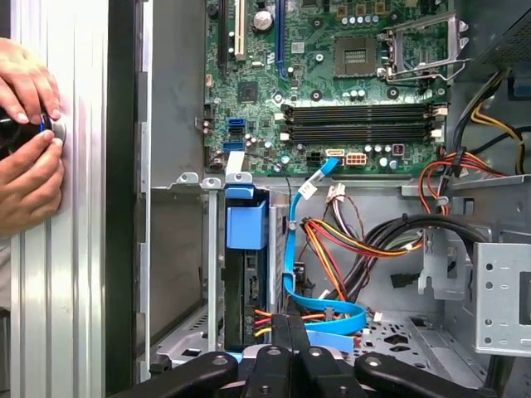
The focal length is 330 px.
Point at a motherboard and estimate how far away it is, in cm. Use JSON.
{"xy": [309, 84], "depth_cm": 33.7}
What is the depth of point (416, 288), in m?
0.333
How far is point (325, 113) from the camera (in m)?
0.329
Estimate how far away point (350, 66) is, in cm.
32.8
